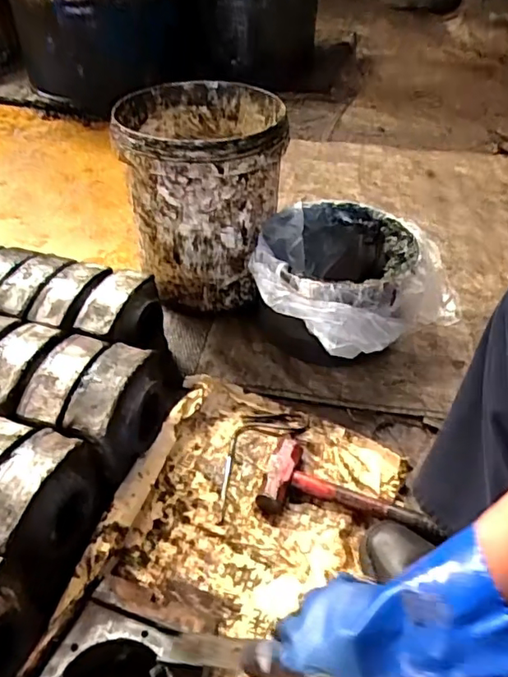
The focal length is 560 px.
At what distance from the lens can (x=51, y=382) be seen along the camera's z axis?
73.7 centimetres

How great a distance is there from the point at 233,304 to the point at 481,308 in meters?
0.483

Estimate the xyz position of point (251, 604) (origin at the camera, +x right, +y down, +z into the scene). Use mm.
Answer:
(-3, 330, 692)

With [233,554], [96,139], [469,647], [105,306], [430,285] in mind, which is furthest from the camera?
[96,139]

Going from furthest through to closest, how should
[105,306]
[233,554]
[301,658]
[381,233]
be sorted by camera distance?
[381,233], [105,306], [233,554], [301,658]

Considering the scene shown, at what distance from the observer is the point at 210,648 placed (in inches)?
21.79

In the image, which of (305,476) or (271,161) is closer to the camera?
(305,476)

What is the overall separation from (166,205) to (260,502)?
1.607 ft

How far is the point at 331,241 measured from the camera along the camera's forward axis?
107.3 centimetres

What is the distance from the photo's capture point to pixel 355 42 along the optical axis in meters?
1.805

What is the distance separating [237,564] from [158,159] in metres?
0.597

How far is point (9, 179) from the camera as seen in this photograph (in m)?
1.383

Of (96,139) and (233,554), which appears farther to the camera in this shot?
(96,139)

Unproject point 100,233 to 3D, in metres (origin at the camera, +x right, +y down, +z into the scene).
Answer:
(-0.338, -0.231, 1.224)

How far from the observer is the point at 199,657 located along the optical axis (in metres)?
0.549

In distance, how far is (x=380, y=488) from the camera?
0.802 m

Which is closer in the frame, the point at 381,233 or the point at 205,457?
the point at 205,457

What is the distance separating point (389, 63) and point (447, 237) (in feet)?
2.812

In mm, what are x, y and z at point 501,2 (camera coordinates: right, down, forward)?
(769, -1046, 1729)

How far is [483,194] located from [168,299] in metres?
0.802

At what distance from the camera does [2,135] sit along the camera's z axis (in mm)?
1520

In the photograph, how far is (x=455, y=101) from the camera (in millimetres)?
1583

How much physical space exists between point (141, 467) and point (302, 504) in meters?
0.233
